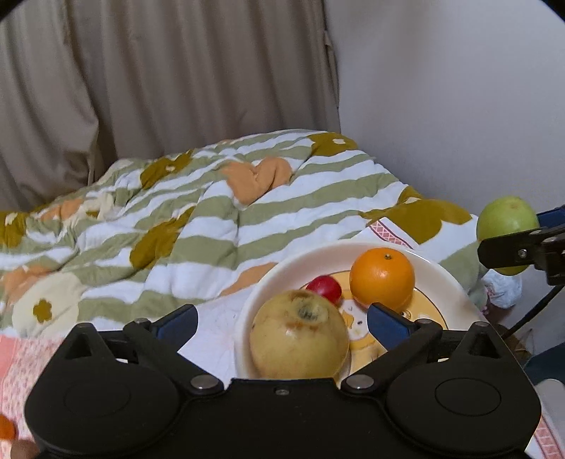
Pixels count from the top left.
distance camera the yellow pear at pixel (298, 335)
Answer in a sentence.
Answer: The z-distance from the camera to the yellow pear at pixel (298, 335) is 15.4 centimetres.
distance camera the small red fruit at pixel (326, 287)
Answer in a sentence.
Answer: The z-distance from the camera to the small red fruit at pixel (326, 287) is 22.5 centimetres.
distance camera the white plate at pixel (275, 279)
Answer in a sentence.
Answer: The z-distance from the camera to the white plate at pixel (275, 279) is 23.2 centimetres.
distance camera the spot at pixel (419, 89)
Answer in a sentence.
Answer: The z-distance from the camera to the spot at pixel (419, 89) is 64.4 centimetres.
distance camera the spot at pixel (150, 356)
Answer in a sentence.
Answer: The z-distance from the camera to the spot at pixel (150, 356) is 7.2 centimetres.
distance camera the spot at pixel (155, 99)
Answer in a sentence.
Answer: The z-distance from the camera to the spot at pixel (155, 99) is 96.1 centimetres.
